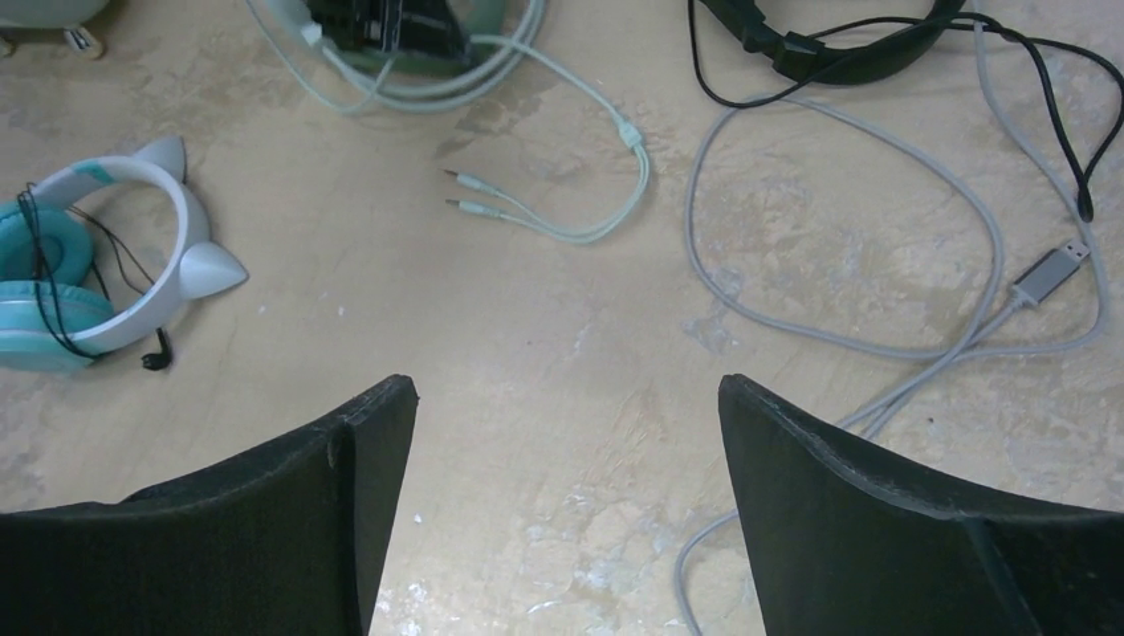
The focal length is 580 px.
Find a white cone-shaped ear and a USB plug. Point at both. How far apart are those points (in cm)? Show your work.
White cone-shaped ear: at (212, 270), depth ≈ 45.2 cm
USB plug: at (1063, 259), depth ≈ 33.0 cm
Difference across the image ≈ 57.0 cm
Depth difference = 45.2 - 33.0 = 12.2 cm
Distance = √(difference across the image² + depth difference²) = √(57.0² + 12.2²) = 58.3 cm
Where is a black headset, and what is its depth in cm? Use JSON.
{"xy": [802, 56], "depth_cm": 35.9}
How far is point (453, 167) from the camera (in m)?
0.445
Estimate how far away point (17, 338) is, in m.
0.409
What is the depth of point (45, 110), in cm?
56.3
